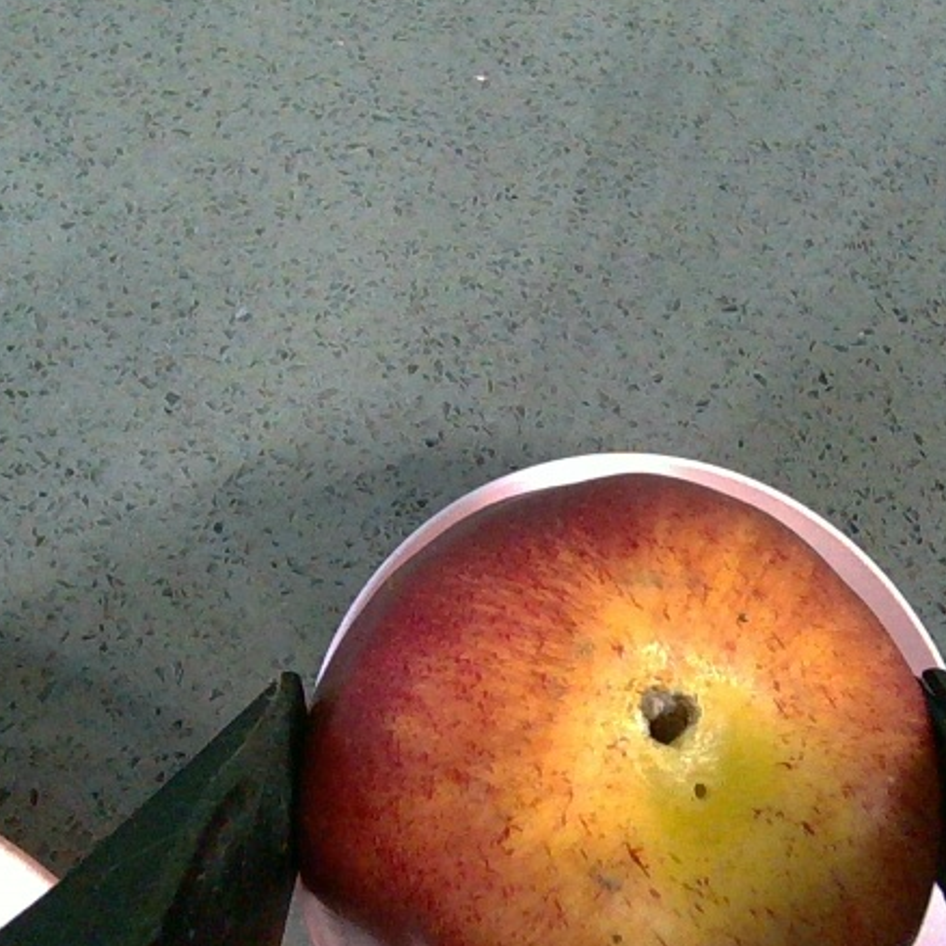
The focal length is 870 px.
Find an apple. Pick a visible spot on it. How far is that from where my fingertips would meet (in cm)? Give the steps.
Where the fingertips would meet: at (596, 706), depth ≈ 10.2 cm
Apple: at (620, 787), depth ≈ 7.9 cm
Forward = object depth - fingertip depth = 7.9 - 10.2 = -2.3 cm
Right of the fingertips ≈ 0.0 cm
Down from the fingertips ≈ 0.3 cm
Total distance = √(forward² + right² + down²) = √((-2.3)² + 0.0² + 0.3²) = 2.3 cm
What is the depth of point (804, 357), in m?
0.230
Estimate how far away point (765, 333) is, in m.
0.231
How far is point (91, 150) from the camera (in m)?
0.228
